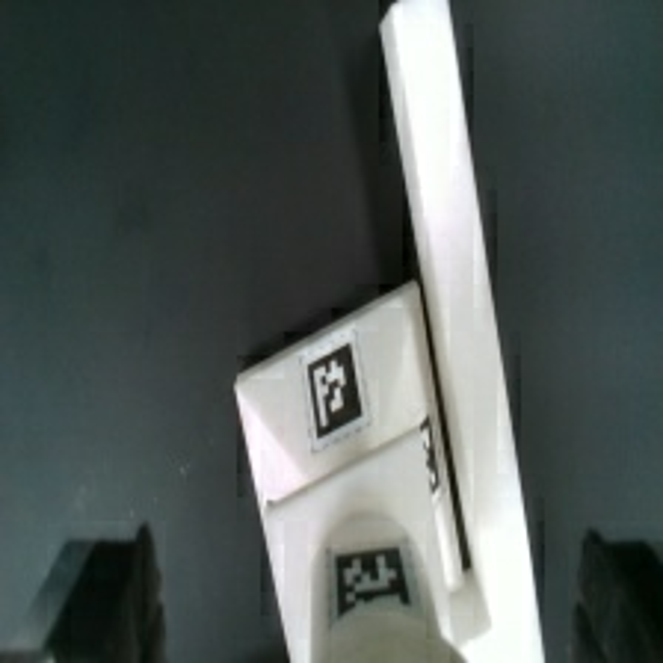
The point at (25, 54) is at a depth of 19.2 cm.
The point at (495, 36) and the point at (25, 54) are 19.6 cm apart.
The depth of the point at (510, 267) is 21.3 cm.
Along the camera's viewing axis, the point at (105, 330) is 20.8 cm out.
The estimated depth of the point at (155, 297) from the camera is 20.7 cm.
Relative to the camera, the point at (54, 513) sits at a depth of 21.7 cm.
